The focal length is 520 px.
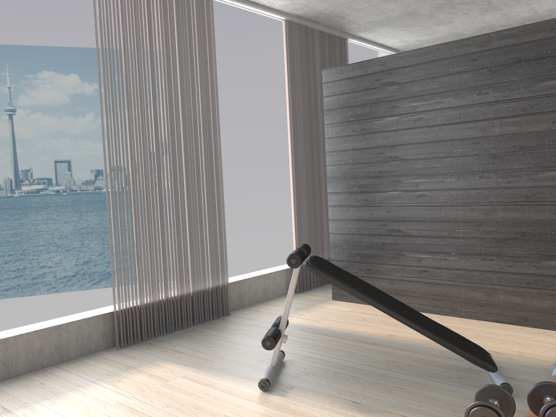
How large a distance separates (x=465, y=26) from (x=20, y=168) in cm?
3002

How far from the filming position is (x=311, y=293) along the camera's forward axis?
5.20m

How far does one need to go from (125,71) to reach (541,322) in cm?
347

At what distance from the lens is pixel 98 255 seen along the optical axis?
3186 centimetres

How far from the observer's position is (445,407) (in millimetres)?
2493

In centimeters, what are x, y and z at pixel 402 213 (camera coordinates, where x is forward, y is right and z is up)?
(429, 104, -4)

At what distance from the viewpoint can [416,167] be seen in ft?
13.7

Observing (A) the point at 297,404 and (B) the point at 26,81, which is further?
(B) the point at 26,81

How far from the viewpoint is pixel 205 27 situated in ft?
14.1

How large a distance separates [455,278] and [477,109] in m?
1.31

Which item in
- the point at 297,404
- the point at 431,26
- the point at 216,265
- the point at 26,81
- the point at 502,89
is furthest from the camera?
the point at 26,81

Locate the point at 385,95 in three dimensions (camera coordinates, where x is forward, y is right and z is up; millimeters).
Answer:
(4321, 904, 950)

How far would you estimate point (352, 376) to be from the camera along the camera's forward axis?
2960 mm

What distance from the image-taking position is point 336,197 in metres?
4.73

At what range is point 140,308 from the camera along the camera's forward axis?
3834 millimetres

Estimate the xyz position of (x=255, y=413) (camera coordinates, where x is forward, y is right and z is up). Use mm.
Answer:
(2543, -109, -1013)

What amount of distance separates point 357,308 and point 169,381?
78.1 inches

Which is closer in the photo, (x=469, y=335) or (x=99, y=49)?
(x=469, y=335)

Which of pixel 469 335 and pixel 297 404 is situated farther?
pixel 469 335

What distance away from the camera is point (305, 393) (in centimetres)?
275

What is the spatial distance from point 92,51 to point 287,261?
3227 cm

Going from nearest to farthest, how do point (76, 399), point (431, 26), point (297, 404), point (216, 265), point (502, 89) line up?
1. point (297, 404)
2. point (76, 399)
3. point (502, 89)
4. point (216, 265)
5. point (431, 26)

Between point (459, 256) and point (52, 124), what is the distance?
31.1m
